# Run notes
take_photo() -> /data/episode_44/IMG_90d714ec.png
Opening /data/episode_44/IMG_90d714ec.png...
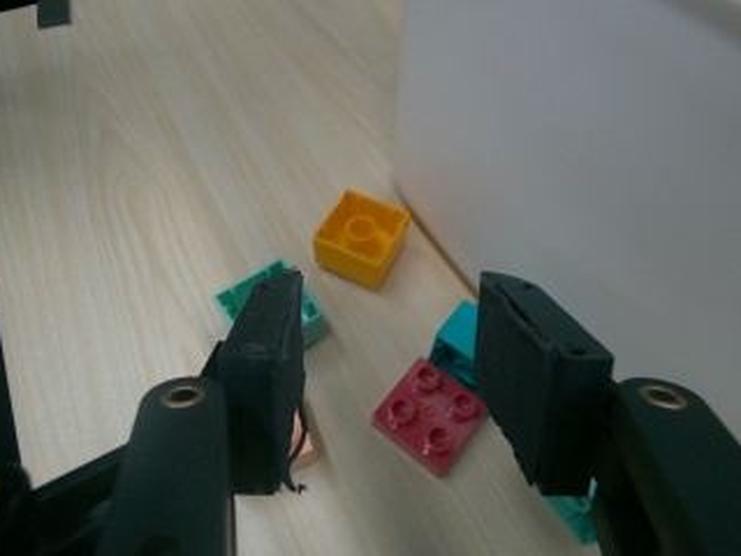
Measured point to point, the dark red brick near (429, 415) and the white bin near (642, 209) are 10.2 cm apart.
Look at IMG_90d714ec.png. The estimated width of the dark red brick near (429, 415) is 3.2 cm.
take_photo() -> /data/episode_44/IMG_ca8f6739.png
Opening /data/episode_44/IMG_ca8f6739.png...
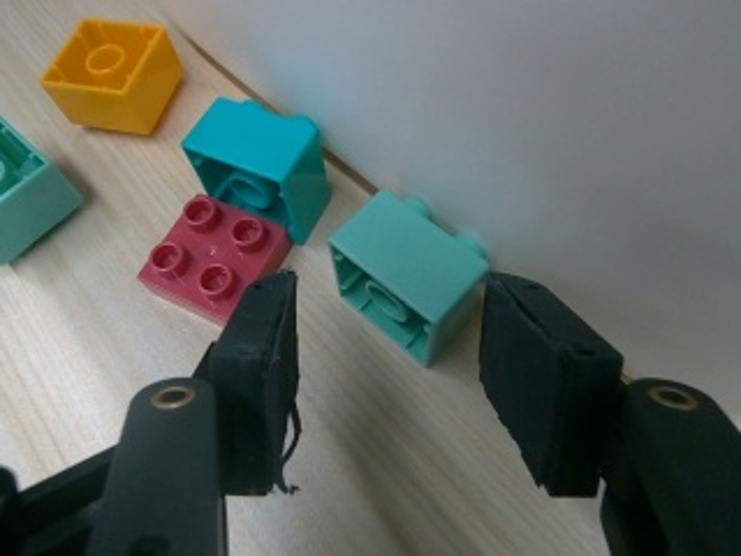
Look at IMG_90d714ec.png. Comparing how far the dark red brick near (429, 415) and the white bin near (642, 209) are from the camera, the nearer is the white bin.
